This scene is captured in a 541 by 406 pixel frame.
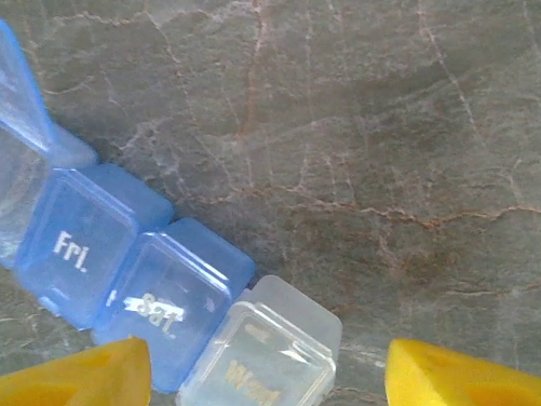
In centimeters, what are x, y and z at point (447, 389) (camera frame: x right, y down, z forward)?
(2.9, 3.0, 6.9)

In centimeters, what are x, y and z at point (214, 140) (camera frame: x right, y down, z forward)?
(-1.5, -1.7, 11.6)

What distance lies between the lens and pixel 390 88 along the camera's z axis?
101 mm

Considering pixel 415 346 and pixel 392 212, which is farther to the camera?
pixel 392 212

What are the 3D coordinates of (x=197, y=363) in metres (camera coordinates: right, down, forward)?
(-0.018, 0.040, 0.105)

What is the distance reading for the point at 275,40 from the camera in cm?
10.6

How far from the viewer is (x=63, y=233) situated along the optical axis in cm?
10.8

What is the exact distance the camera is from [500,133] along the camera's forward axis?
0.096 m

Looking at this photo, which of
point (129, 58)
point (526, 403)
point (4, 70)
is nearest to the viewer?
point (526, 403)

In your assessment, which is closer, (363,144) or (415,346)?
(415,346)

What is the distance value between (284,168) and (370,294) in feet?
0.133

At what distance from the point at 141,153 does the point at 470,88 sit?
89mm

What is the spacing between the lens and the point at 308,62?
105 mm

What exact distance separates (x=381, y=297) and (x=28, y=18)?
0.429ft

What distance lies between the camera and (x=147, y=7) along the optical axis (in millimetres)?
114

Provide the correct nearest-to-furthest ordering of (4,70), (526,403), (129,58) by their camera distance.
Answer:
(526,403) → (4,70) → (129,58)

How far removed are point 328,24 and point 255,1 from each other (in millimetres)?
20

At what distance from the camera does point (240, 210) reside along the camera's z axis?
4.66 inches

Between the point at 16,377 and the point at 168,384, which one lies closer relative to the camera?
the point at 16,377

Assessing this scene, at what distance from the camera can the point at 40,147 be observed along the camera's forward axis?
106 millimetres

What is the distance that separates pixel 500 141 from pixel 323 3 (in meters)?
0.053

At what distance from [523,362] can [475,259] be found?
1.14 inches

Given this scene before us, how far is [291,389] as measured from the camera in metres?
0.099
